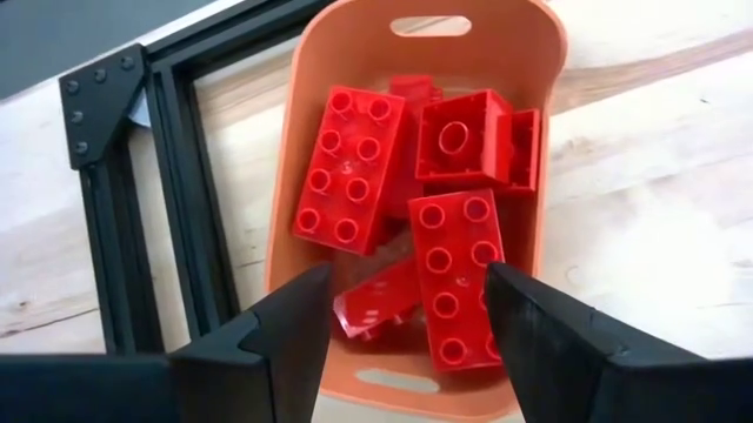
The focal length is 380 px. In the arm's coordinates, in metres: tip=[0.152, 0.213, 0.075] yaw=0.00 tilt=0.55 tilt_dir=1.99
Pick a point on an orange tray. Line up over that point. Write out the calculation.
Orange tray: pixel (308, 129)
Spot straight below the gripper: (430, 279)
Offset right in the image ≈ -0.050 m
Offset up in the image ≈ 0.064 m
Image right, in the arm's axes = (cos(yaw), sin(yaw)) = (cos(0.00), sin(0.00)) = (1.000, 0.000)
Image up, in the arm's axes = (-sin(yaw), cos(yaw)) = (0.000, 1.000)
Move = offset right · image right + offset up · image up = -0.050 · (1.000, 0.000) + 0.064 · (0.000, 1.000) = (-0.050, 0.064) m
Goal = tip + move = (0.152, 0.213) + (-0.050, 0.064) = (0.102, 0.277) m
Length of the move = √((-0.050)² + 0.064²) = 0.081 m
Already lined up (within 0.02 m)? 0.081 ≥ 0.02, so no
